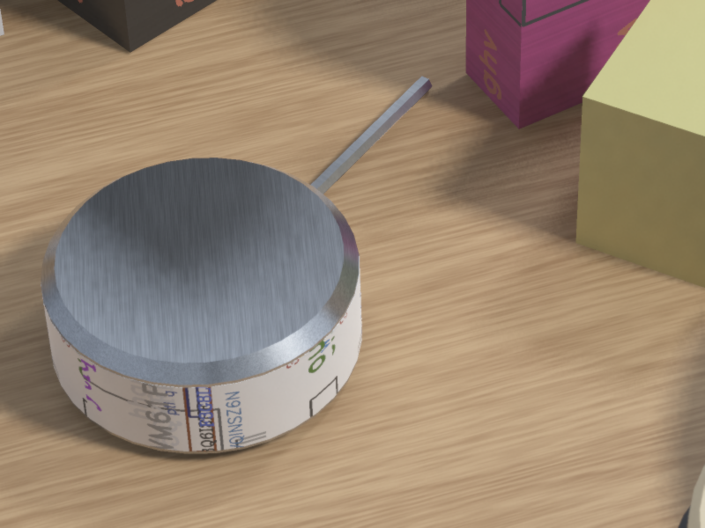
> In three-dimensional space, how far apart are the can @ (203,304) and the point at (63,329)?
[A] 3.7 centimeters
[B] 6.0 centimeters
A
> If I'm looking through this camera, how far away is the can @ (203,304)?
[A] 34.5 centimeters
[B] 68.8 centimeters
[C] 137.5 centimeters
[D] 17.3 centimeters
B
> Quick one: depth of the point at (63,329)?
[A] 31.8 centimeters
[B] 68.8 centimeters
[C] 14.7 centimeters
B
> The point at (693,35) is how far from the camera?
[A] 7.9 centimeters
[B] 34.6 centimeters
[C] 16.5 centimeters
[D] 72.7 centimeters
D
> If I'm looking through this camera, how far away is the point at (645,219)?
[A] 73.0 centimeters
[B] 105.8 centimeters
A
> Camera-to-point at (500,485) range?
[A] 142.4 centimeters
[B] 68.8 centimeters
B
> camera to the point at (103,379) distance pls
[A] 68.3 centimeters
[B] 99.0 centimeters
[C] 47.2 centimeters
A
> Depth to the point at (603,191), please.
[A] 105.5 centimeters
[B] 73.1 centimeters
B
